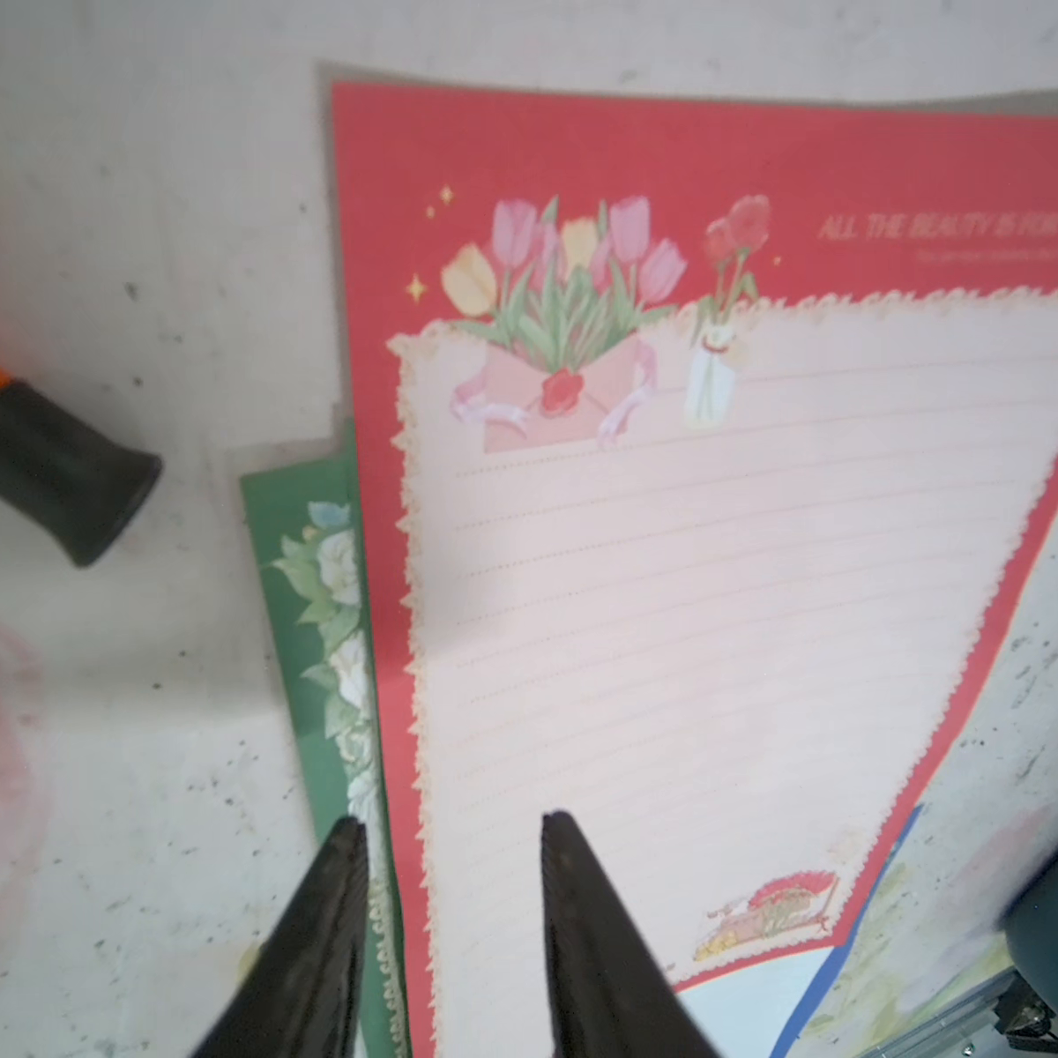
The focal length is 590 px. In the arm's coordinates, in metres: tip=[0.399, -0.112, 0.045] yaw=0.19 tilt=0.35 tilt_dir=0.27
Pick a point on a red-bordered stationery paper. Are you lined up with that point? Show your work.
Red-bordered stationery paper: pixel (741, 350)
Spot straight below the gripper: (411, 734)
Offset right in the image ≈ 0.061 m
Offset up in the image ≈ 0.066 m
Image right, in the arm's axes = (cos(yaw), sin(yaw)) = (cos(0.19), sin(0.19)) = (0.982, 0.189)
Image up, in the arm's axes = (-sin(yaw), cos(yaw)) = (-0.189, 0.982)
Move = offset right * image right + offset up * image up = 0.061 * (0.982, 0.189) + 0.066 * (-0.189, 0.982) = (0.047, 0.076) m
New position = tip + move = (0.399, -0.112) + (0.047, 0.076) = (0.446, -0.036) m
Distance to move = sqrt(0.047^2 + 0.076^2) = 0.089 m
Lined up (within 0.02 m)? 0.089 >= 0.02, so no
